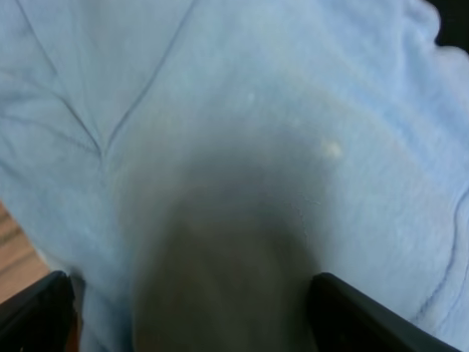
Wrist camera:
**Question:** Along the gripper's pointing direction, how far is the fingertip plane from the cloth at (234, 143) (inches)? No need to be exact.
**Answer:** Approx. 1 in.

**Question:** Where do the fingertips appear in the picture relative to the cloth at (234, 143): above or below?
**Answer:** Below.

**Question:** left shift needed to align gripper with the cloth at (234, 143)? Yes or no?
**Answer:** No.

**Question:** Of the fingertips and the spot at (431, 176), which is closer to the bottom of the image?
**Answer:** The fingertips.

